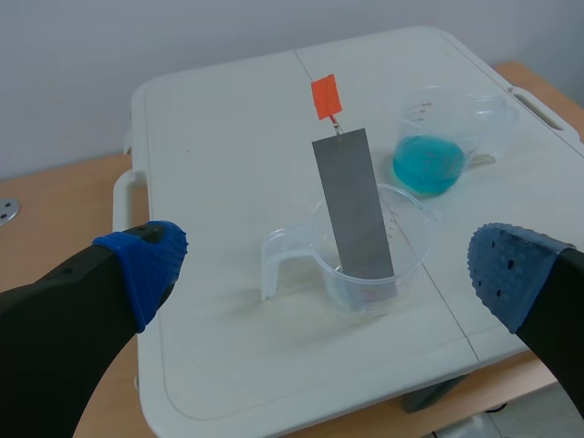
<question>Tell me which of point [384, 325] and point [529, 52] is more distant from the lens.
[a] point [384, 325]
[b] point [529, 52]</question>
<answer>b</answer>
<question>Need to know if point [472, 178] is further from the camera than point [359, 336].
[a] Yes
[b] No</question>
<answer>a</answer>
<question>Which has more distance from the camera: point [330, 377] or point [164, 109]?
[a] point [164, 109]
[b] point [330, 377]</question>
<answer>a</answer>
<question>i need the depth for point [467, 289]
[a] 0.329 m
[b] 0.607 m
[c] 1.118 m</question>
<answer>a</answer>
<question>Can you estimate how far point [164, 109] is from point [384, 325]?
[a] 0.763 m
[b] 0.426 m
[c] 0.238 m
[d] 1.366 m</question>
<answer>b</answer>
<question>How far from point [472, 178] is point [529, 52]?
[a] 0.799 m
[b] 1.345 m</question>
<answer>a</answer>
